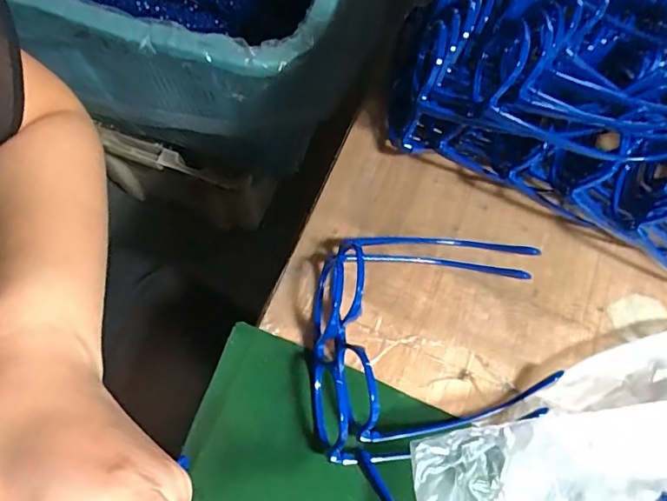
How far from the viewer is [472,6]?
0.992 feet

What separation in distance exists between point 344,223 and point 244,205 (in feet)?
2.13

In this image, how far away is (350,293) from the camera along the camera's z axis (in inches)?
13.47

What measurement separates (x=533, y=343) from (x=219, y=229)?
32.11 inches

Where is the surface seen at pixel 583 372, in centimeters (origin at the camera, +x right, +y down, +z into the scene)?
(15.3, 7.5, 30.5)

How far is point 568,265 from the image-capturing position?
0.35 m

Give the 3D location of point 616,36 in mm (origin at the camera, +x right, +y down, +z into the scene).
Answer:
(197, -150, 347)

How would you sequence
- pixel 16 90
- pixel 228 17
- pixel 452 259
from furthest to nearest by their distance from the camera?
pixel 228 17 > pixel 452 259 > pixel 16 90

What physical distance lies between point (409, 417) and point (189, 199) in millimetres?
827

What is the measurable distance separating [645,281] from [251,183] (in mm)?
677

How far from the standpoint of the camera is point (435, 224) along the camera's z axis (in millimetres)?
352

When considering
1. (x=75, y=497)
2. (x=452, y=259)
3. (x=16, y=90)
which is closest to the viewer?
(x=75, y=497)

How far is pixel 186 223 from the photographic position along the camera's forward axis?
3.487 feet

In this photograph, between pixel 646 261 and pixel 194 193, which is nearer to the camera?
pixel 646 261

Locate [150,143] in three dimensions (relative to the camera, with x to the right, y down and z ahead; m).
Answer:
(-0.312, -0.182, 0.848)

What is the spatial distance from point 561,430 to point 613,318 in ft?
0.35

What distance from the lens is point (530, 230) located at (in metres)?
0.35

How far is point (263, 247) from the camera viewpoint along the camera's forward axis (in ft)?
3.36

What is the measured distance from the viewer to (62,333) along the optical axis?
0.18 meters

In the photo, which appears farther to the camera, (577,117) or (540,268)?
(540,268)

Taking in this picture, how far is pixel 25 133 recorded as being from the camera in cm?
26.3

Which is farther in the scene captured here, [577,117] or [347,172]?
[347,172]

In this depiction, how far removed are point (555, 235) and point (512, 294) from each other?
0.186ft
